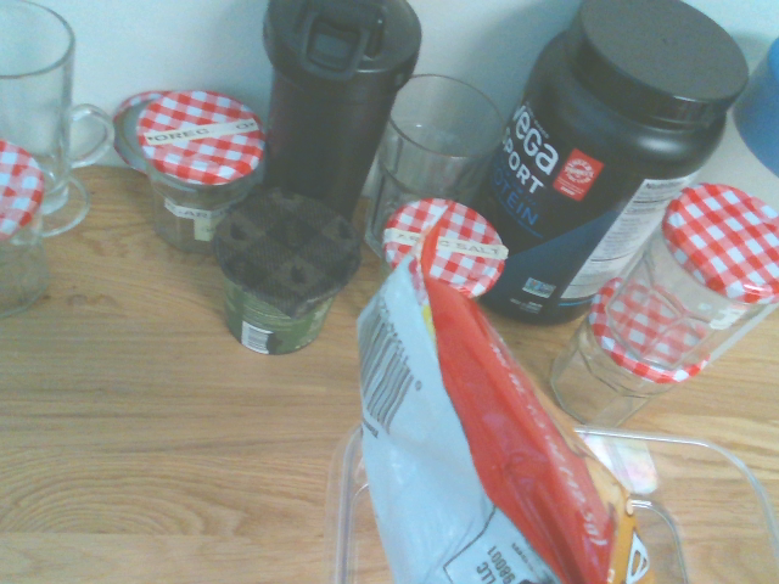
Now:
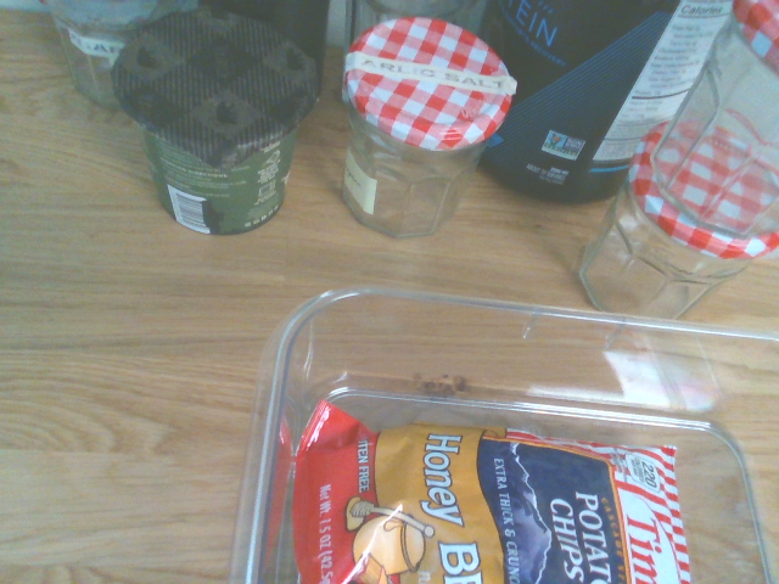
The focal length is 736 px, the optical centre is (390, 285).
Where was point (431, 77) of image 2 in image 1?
[447, 246]
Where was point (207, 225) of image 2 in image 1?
[267, 348]
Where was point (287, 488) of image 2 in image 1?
[339, 560]
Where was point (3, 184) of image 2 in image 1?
[103, 315]
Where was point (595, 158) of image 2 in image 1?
[563, 297]
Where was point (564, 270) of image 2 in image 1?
[539, 380]
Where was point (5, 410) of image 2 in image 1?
[122, 502]
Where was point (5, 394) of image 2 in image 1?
[120, 489]
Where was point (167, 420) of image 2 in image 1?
[245, 507]
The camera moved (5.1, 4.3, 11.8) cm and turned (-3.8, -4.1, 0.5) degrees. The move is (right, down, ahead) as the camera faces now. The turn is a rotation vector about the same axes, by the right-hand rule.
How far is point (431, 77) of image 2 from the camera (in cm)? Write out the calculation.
Same point in image 1: (447, 246)
Lens distortion: small
With the camera's turn undone = (447, 246) rotated by (3.8, 4.1, -0.5) degrees = (500, 196)
Disparity in y = 196 - 77 = 119 px
Pixels from centre = 196 - 285 = -89 px
Depth = (focal length × move down - pixels from centre × move ahead) / disparity = (736 × 4.3 - (-89) × 11.8) / 119 = (3164.8 - (-1050.2)) / 119 = 4215 / 119 = 35.4 cm
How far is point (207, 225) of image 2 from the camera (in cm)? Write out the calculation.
Same point in image 1: (267, 348)
Lens distortion: small
With the camera's turn undone = (267, 348) rotated by (3.8, 4.1, -0.5) degrees = (321, 299)
Disparity in x = 321 - 207 = 114 px
Pixels from centre = 321 - 390 = -69 px
Depth = (focal length × move right - pixels from centre × move ahead) / disparity = (736 × 5.1 - (-69) × 11.8) / 114 = (3753.6 - (-814.2)) / 114 = 4567.8 / 114 = 40.1 cm
